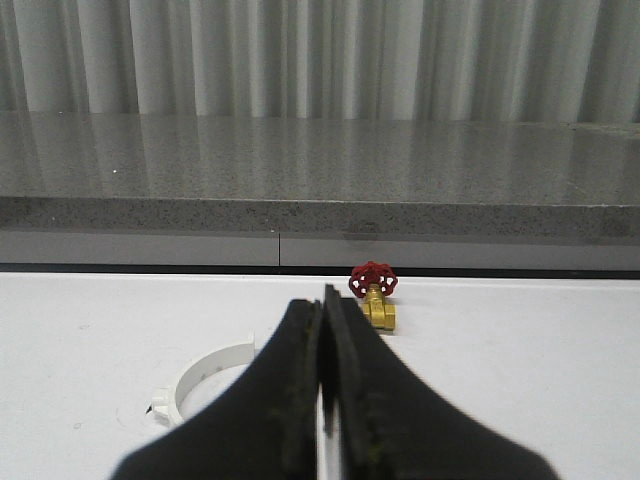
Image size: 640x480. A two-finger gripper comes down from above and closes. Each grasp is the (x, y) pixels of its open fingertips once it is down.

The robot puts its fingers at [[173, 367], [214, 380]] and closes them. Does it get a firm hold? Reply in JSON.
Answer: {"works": true}

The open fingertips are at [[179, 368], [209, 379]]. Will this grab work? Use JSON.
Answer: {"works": true}

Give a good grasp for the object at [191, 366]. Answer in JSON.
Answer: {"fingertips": [[178, 363], [220, 378]]}

